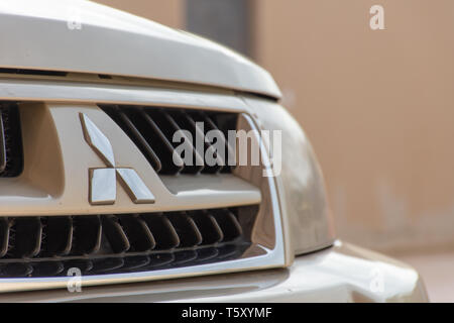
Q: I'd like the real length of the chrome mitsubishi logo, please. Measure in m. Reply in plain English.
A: Around 0.12 m, longest side.
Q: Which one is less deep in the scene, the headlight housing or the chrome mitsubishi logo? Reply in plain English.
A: It looks like the chrome mitsubishi logo is nearer.
